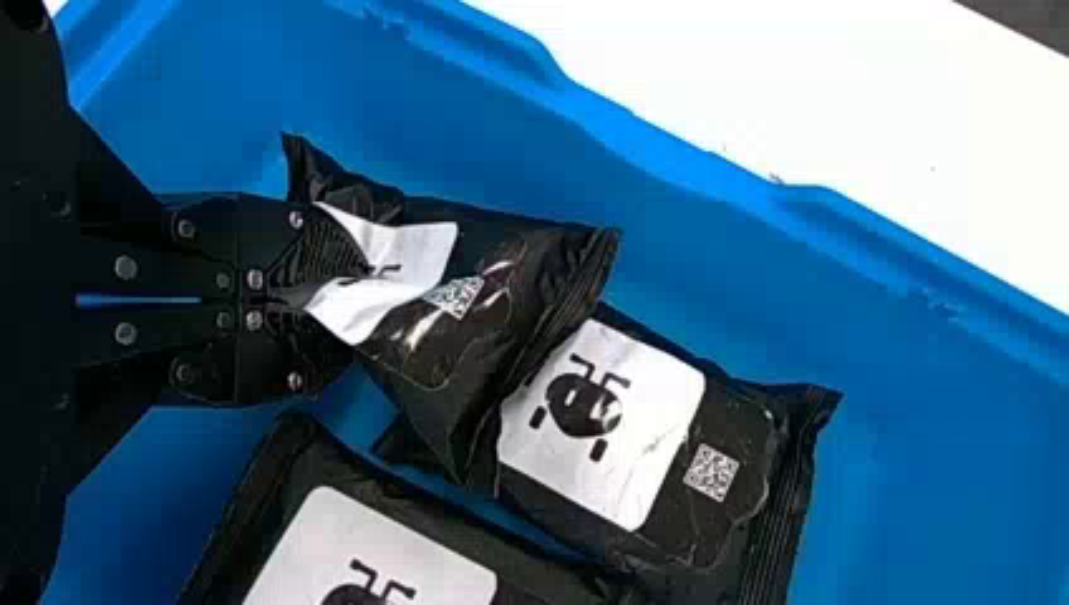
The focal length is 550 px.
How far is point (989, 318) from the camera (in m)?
0.16
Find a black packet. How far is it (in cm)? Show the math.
Position in the image: (689, 520)
Opposite edges: (614, 568), (695, 356)
Size in pixels = sqrt((695 - 614)^2 + (568 - 356)^2) = 227 px
Real size: about 7.6 cm
Distance = focal length * real size / size in pixels = 550 * 7.6 / 227 = 18.4 cm
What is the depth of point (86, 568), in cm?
17.9
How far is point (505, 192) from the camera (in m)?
0.20
